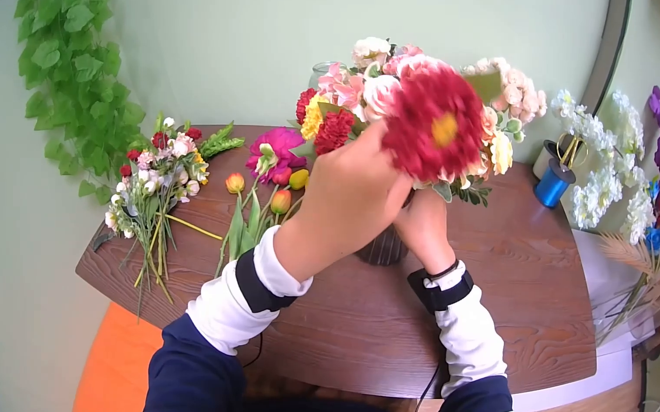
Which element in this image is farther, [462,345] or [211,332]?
[462,345]

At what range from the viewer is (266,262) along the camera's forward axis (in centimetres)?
21.2

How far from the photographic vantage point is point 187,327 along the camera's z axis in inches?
8.77

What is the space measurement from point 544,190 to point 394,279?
1.542 ft

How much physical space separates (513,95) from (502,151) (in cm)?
26.8

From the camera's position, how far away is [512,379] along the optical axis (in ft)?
0.941

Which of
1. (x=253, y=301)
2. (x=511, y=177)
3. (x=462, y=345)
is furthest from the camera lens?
(x=511, y=177)

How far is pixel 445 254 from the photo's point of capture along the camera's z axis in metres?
0.305

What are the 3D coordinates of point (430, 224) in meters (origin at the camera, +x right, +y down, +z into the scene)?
(0.121, 0.023, 0.309)

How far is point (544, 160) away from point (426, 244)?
21.59 inches

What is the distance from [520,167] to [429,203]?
556 mm

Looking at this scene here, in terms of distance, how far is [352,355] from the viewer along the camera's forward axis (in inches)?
13.99

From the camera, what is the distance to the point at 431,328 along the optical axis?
1.207 ft

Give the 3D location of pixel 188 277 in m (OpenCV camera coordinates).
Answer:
(-0.264, 0.134, 0.441)

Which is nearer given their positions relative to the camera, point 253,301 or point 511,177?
point 253,301

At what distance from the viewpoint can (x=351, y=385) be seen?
0.328m

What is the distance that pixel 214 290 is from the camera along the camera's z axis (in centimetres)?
22.6

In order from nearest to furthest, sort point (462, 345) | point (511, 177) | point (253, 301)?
point (253, 301)
point (462, 345)
point (511, 177)

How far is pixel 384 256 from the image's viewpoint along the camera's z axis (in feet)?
1.363

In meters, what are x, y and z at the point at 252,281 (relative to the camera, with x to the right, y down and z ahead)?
(-0.067, 0.065, 0.218)

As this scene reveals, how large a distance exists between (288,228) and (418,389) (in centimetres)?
31.2

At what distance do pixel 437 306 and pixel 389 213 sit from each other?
18.1 centimetres
